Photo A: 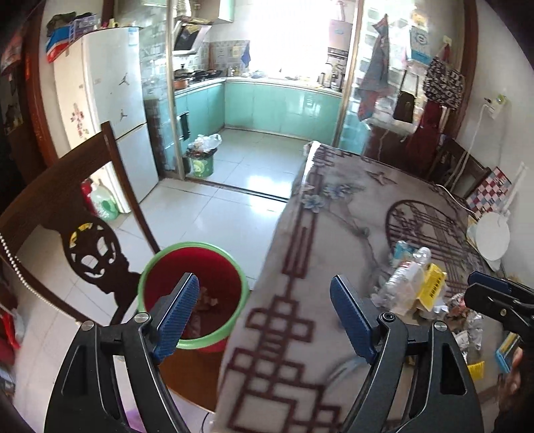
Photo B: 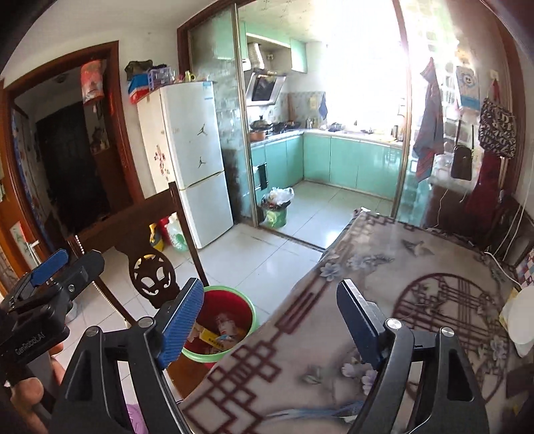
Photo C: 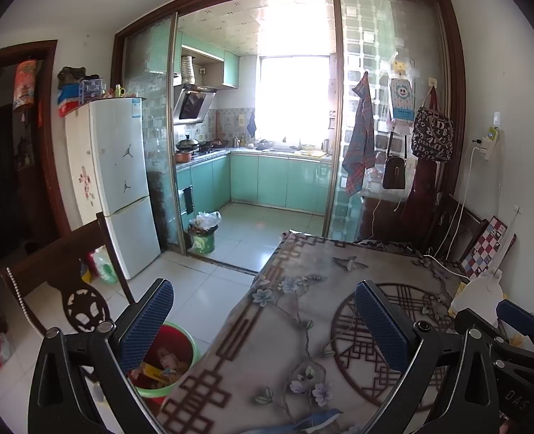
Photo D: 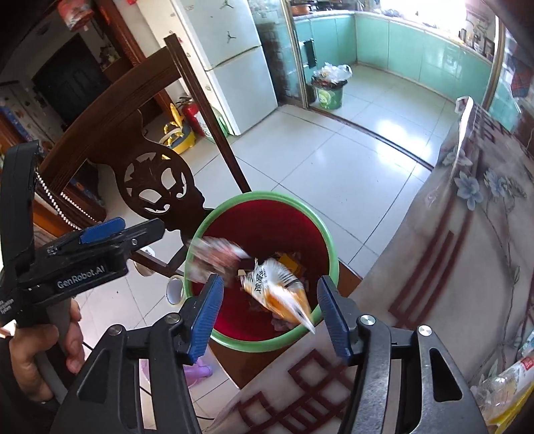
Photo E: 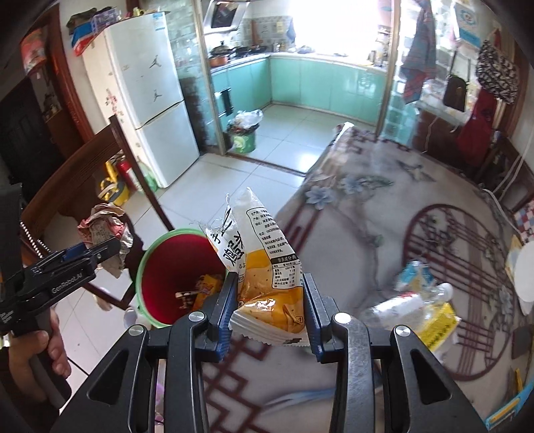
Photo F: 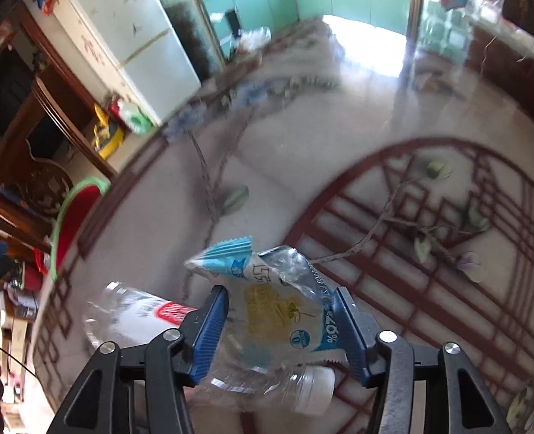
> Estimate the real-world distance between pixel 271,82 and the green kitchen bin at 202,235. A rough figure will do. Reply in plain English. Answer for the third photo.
The straight-line distance between pixel 271,82 and the green kitchen bin at 202,235 is 2.5 m.
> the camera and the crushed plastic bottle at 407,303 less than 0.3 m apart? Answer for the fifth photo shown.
Yes.
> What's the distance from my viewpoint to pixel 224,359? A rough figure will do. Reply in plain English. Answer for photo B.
The depth of pixel 224,359 is 0.3 m.
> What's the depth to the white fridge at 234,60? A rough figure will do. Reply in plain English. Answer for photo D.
The white fridge at 234,60 has a depth from the camera of 1.0 m.
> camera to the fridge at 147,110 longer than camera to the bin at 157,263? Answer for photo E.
Yes.
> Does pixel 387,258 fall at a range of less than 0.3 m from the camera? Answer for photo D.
Yes.
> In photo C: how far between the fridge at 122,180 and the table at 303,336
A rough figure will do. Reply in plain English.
distance from the fridge at 122,180 to the table at 303,336 is roughly 1.6 m
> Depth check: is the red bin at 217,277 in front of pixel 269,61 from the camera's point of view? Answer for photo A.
Yes.
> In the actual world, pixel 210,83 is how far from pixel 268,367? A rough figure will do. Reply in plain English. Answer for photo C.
The straight-line distance between pixel 210,83 and pixel 268,367 is 3.3 m.
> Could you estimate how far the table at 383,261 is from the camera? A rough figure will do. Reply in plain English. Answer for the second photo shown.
Looking through the camera, the table at 383,261 is about 0.5 m away.
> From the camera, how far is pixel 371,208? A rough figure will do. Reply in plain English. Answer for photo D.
The depth of pixel 371,208 is 1.0 m.
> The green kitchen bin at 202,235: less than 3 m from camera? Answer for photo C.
Yes.
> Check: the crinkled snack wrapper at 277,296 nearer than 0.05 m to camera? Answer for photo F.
No.
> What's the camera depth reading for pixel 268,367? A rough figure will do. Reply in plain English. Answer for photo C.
The estimated depth of pixel 268,367 from the camera is 0.4 m.
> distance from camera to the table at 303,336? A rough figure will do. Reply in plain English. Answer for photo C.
The camera sees the table at 303,336 at a depth of 0.4 m.
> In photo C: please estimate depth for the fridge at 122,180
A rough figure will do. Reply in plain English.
From the lens, the fridge at 122,180 is about 1.3 m away.
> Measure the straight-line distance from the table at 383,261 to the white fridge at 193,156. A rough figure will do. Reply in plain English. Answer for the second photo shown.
The direct distance between the table at 383,261 and the white fridge at 193,156 works out to 1.5 m.
